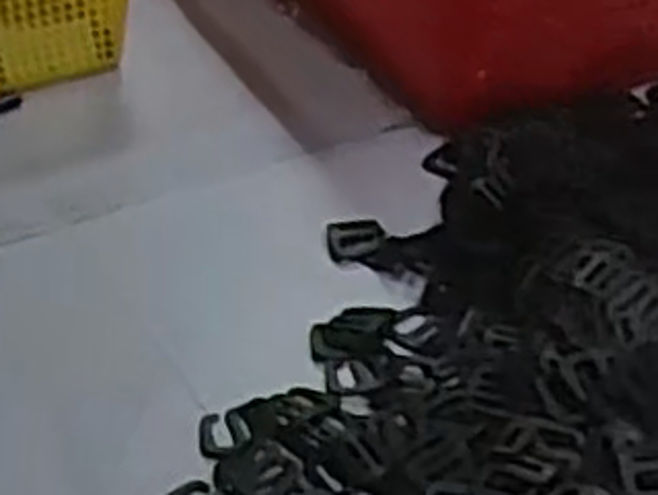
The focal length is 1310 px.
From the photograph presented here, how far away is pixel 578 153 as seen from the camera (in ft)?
2.24

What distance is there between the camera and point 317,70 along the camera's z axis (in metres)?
0.78

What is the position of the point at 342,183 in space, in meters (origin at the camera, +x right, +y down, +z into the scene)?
(0.007, -0.033, 0.686)

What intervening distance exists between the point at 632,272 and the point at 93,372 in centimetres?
23.8

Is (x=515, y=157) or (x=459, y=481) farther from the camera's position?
(x=515, y=157)

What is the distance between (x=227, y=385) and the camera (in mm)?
555

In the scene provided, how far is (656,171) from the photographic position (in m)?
0.68

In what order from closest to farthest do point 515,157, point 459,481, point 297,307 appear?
point 459,481 < point 297,307 < point 515,157

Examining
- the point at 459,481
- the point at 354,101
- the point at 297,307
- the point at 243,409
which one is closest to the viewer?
the point at 459,481

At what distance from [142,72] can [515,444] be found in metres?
0.37

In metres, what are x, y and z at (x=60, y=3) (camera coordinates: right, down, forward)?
(-0.152, -0.139, 0.736)

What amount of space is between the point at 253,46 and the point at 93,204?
178mm

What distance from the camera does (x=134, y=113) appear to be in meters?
0.74

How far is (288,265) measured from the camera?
0.63 m

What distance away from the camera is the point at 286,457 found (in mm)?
521

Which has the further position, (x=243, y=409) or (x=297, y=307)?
(x=297, y=307)

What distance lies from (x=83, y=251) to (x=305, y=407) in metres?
0.16

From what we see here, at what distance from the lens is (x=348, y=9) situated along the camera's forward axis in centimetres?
77.7

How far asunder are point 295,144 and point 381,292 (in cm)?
13.6

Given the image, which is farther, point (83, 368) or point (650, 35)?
point (650, 35)

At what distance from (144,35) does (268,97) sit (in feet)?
0.33

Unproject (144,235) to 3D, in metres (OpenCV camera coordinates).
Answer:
(-0.092, -0.006, 0.649)

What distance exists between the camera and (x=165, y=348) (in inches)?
22.74
